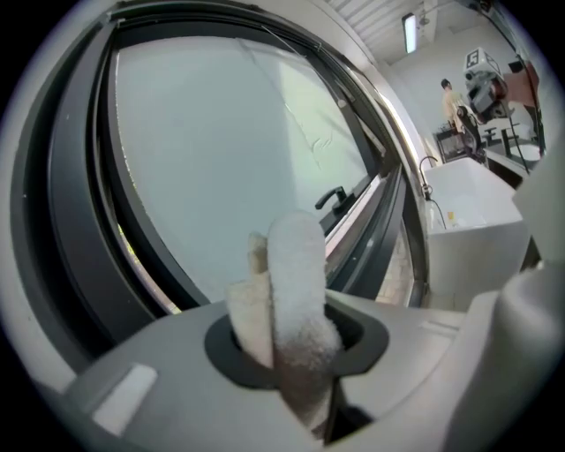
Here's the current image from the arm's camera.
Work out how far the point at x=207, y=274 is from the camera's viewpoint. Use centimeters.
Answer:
It's 17.4 cm away.
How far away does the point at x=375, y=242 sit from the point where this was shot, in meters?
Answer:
About 0.190 m from the camera.
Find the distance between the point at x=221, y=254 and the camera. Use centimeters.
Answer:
It's 19.0 cm away.
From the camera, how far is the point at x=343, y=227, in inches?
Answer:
The camera is 11.6 in from the point at x=343, y=227.
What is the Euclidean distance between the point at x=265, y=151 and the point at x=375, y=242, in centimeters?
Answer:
About 26.5 cm.
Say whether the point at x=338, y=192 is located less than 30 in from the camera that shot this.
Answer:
Yes
